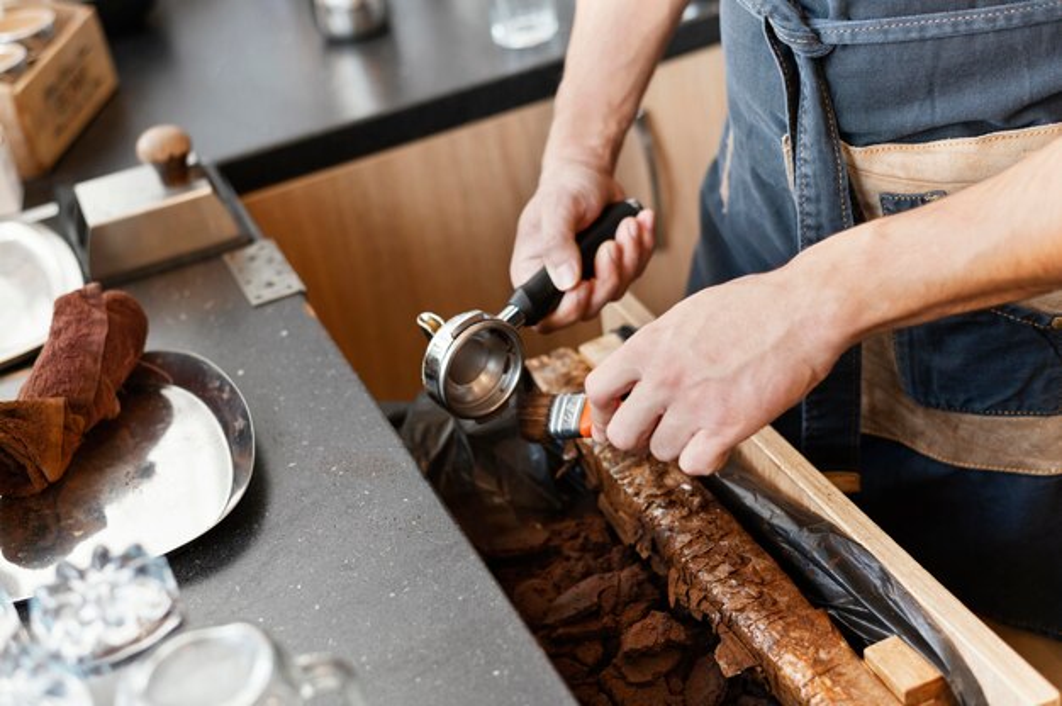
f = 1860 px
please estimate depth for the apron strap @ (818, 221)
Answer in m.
Roughly 1.39 m.
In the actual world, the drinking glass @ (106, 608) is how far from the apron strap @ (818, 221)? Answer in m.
That's roughly 0.62 m.
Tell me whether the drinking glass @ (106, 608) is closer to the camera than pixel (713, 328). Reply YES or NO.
YES.
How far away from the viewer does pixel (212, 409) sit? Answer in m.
That's 1.36 m.
